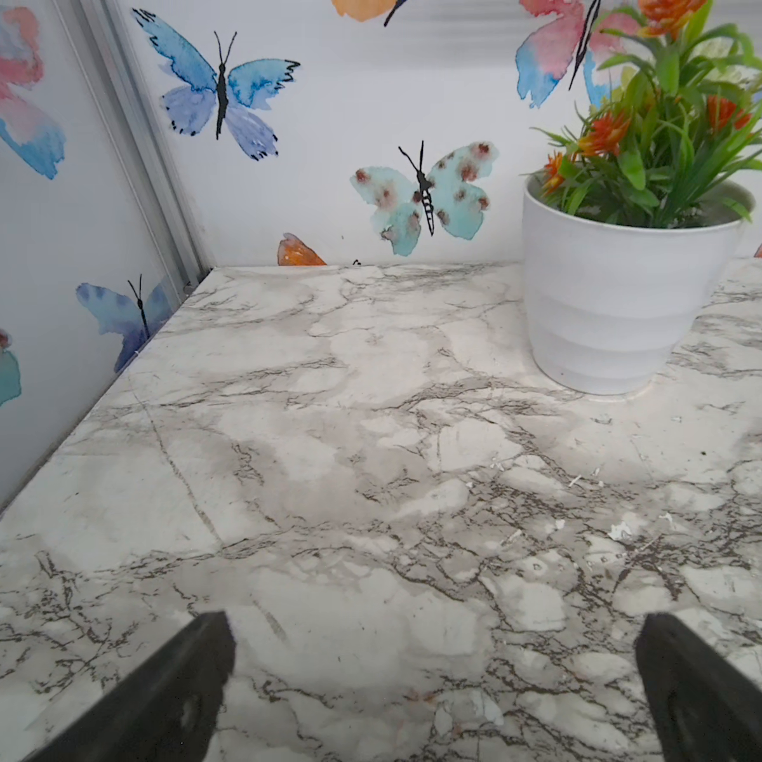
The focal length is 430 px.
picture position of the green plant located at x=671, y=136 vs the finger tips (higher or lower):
higher
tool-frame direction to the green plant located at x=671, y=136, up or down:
up
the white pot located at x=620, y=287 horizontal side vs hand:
right
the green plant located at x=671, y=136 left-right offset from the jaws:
11.1 centimetres right
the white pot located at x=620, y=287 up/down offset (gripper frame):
2.9 centimetres up
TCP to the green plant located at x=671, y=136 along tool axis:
16.2 centimetres
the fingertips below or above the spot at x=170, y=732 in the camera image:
above
